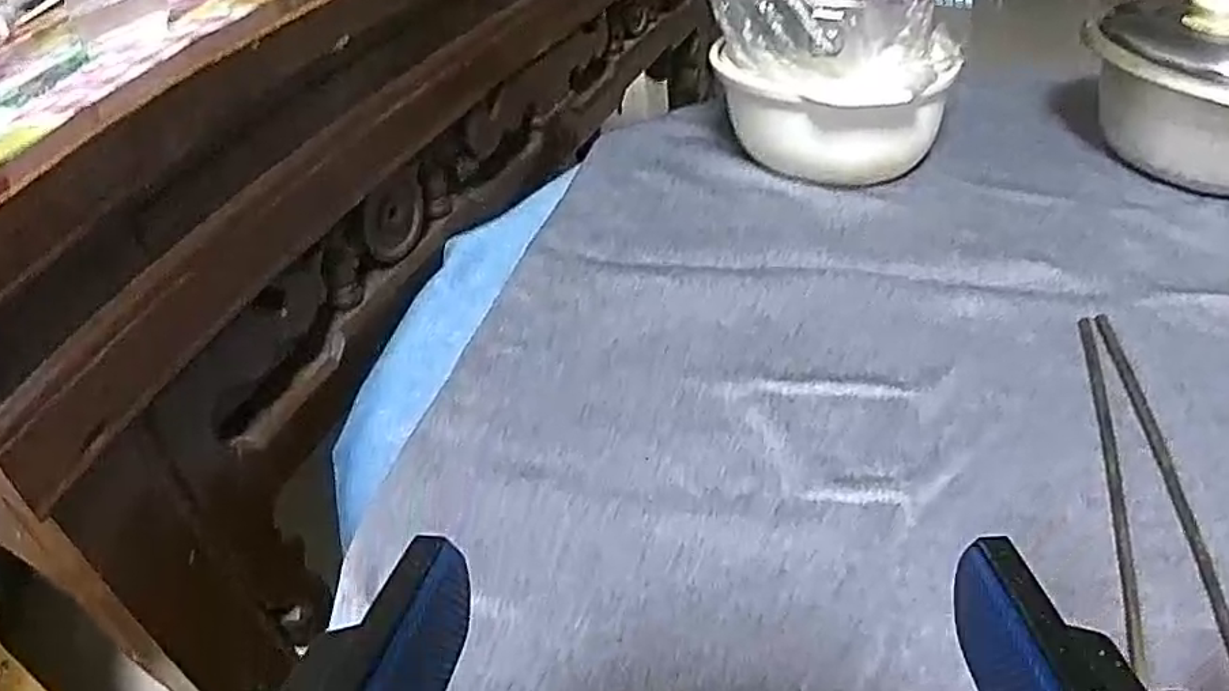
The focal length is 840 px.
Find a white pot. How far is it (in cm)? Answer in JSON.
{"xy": [800, 138], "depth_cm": 56.0}
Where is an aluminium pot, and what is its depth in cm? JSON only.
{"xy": [1209, 95], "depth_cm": 49.8}
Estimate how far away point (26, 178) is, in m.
0.227
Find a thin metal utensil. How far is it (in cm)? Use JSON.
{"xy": [1156, 440], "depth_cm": 36.9}
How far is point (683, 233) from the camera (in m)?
0.549
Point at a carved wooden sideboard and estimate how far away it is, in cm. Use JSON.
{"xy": [105, 340], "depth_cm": 27.6}
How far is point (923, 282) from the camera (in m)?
0.490
